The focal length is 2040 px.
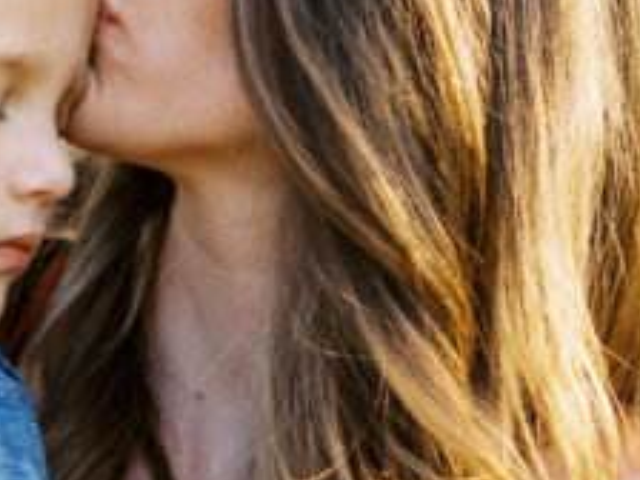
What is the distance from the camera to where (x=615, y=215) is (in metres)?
2.06

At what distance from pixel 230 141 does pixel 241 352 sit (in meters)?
0.31

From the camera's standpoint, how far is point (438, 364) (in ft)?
6.32

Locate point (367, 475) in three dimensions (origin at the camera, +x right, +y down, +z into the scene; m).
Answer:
(0.04, 0.22, 1.94)

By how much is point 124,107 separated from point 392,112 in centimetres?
26

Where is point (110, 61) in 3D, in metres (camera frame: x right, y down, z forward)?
(-0.20, -0.17, 1.94)

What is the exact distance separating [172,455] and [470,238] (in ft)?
1.47

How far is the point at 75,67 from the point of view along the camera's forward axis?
1.88 m

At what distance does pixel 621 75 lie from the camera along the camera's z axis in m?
2.04

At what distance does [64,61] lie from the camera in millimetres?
1839

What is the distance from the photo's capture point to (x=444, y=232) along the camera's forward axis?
1.94 meters

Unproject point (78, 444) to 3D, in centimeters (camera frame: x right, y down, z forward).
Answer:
(-26, 22, 216)

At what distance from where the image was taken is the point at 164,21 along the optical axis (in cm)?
194

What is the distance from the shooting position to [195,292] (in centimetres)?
227

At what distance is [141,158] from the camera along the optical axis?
203cm

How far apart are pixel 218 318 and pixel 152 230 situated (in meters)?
0.15

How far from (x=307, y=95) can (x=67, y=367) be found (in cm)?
50
